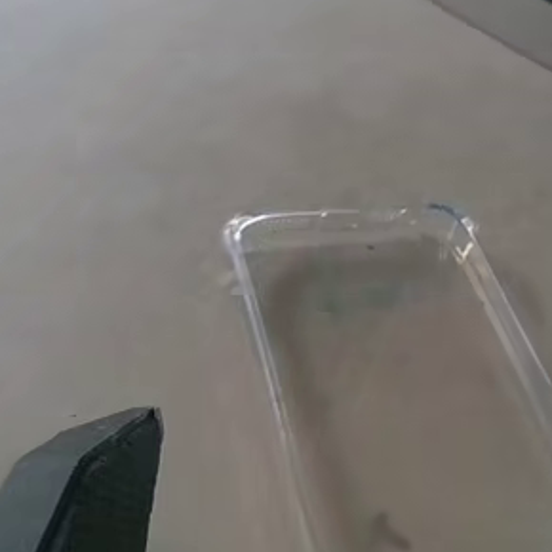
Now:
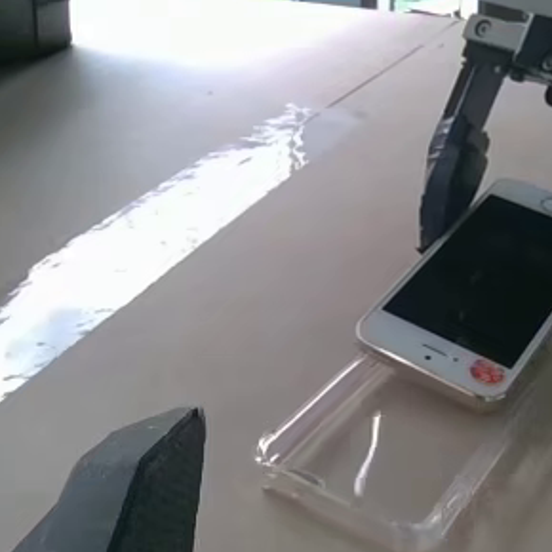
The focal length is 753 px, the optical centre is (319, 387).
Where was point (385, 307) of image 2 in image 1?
moved
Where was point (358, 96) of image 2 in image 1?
out of view
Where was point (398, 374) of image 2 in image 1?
moved
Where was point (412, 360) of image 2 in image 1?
moved
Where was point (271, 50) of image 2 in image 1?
out of view
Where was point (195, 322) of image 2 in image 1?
out of view
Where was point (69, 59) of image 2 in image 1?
out of view
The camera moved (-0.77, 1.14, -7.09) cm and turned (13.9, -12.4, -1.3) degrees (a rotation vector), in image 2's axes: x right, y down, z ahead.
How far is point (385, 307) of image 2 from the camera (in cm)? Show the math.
Match in image 1: it moved, so can't triangulate
Depth ~ 26.1 cm
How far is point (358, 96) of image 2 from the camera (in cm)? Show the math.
Match in image 1: out of view, so can't triangulate
Depth ~ 48.4 cm
